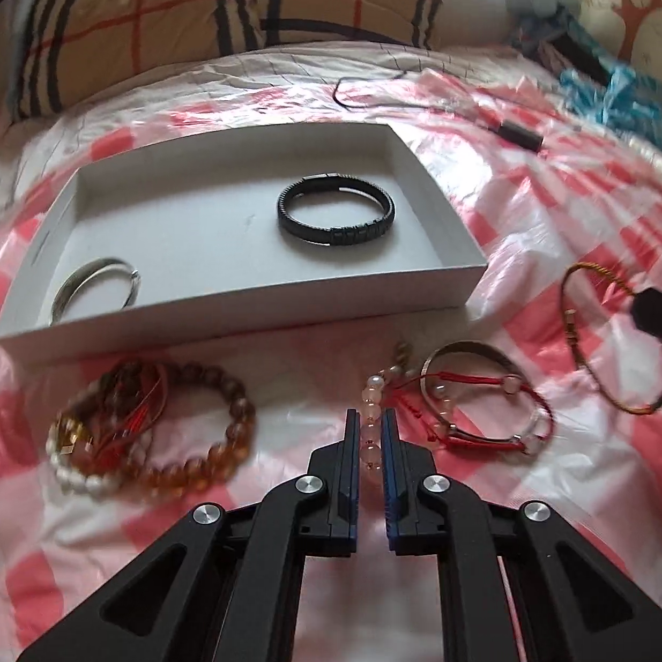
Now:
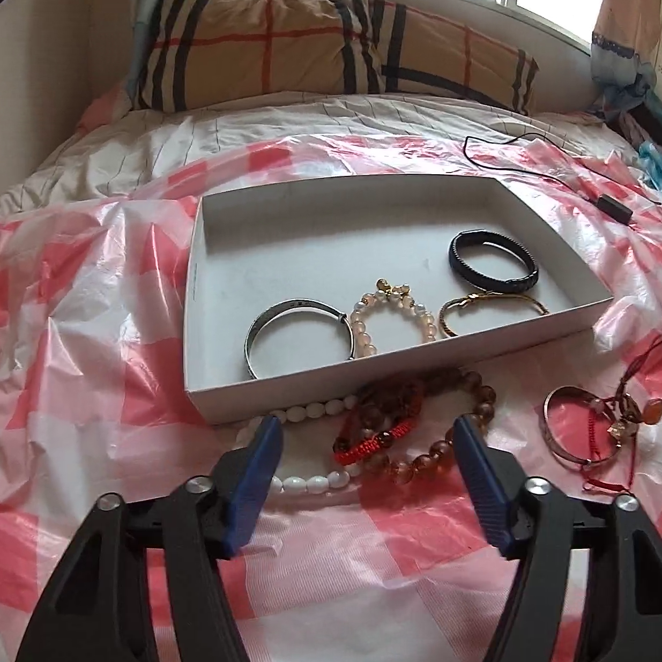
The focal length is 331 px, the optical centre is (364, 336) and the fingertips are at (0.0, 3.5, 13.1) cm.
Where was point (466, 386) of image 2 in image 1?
[208, 383]
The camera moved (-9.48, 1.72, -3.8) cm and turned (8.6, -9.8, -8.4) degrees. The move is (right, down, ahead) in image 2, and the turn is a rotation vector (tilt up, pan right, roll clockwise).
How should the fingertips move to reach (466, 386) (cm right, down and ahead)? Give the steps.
Match in image 1: (208, 383)
Lens distortion: large, but it has little effect on this depth
Corrected for the turn = (208, 383) rotated by (-8.6, 9.8, 8.4) degrees = (261, 412)
Shift in x = 261 - 466 = -205 px
Pixels from centre = 261 - 364 = -103 px
Depth = (focal length · move right - pixels from centre · move ahead) / shift = (331 · (-9.48) - (-103) · (-3.8)) / (-205) = (-3137.88 - 391.4) / (-205) = -3529.28 / (-205) = 17.2 cm
Right of the camera ≈ 5.5 cm
Down from the camera ≈ 2.7 cm
From the fingertips = (right, down, depth) - fingertips = (5.5, 2.7, 17.2) - (0.0, 3.5, 13.1) = (5.5, -0.8, 4.1) cm
Would the fingertips close on that exact spot? no
